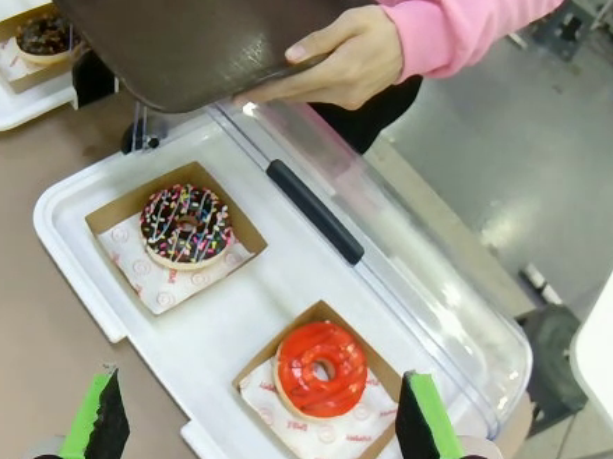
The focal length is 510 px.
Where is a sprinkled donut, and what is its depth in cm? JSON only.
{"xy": [186, 223], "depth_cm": 50.3}
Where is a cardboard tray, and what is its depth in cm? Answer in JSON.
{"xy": [320, 311], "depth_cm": 49.5}
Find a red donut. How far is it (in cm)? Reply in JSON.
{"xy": [320, 363], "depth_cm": 47.3}
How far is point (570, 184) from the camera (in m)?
2.266
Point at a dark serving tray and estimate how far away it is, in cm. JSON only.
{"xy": [196, 24], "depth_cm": 40.2}
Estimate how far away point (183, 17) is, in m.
0.404
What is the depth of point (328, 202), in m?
0.581
